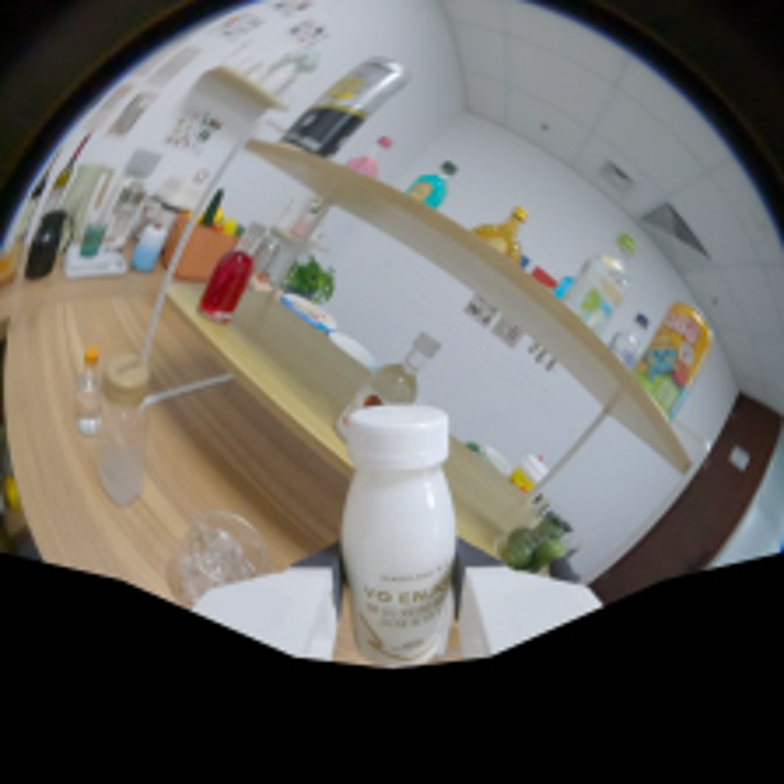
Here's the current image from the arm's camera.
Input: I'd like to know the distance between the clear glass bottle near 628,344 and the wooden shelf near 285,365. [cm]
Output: ~34.6 centimetres
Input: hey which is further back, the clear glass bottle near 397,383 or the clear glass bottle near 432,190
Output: the clear glass bottle near 432,190
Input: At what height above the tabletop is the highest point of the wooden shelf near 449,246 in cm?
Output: ~32.6 centimetres
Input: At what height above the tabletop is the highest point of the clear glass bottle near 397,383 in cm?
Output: ~25.4 centimetres
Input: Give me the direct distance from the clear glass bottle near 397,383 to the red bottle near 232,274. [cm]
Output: ~17.5 centimetres
